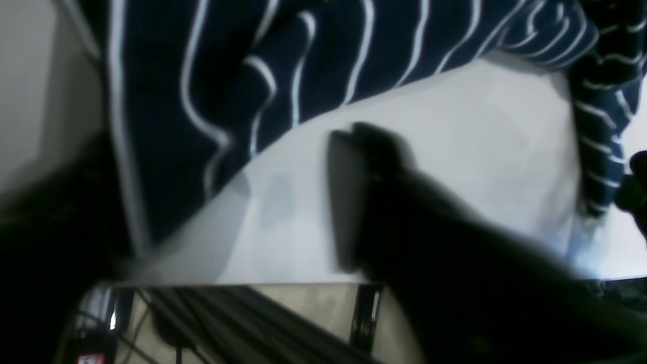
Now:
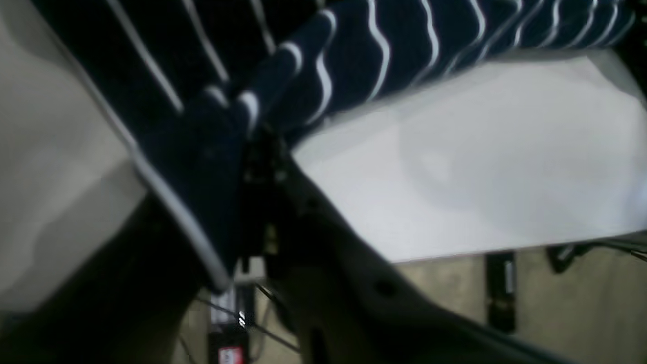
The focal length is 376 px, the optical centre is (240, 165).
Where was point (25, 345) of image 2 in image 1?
on the gripper
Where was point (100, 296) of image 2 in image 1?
on the gripper
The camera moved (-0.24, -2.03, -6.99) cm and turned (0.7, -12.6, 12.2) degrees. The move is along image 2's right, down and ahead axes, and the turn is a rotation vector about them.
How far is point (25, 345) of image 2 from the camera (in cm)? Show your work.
In image 1: it moves with the camera, so can't triangulate
Depth by eye ≈ 5.2 cm
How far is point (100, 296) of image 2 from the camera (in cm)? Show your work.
In image 1: it moves with the camera, so can't triangulate
Depth by eye ≈ 6.0 cm
